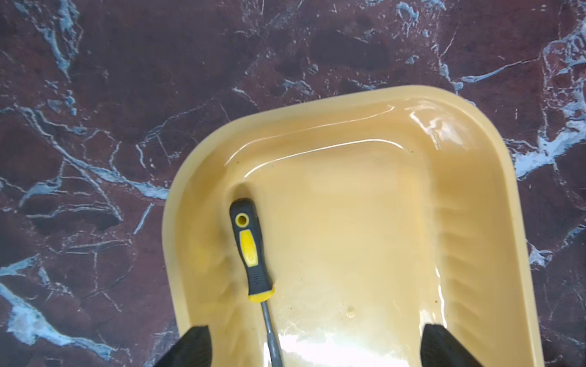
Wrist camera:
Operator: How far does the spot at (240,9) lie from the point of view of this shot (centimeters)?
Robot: Roughly 18.7 cm from the viewpoint.
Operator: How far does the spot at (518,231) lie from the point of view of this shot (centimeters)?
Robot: Roughly 12.6 cm from the viewpoint.
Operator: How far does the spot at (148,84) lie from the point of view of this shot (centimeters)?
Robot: Roughly 19.0 cm from the viewpoint.
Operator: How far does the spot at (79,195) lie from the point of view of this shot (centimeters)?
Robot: Roughly 19.4 cm from the viewpoint.
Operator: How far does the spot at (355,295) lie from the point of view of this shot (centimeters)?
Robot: Roughly 19.3 cm from the viewpoint.
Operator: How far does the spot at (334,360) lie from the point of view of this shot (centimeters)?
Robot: Roughly 19.6 cm from the viewpoint.
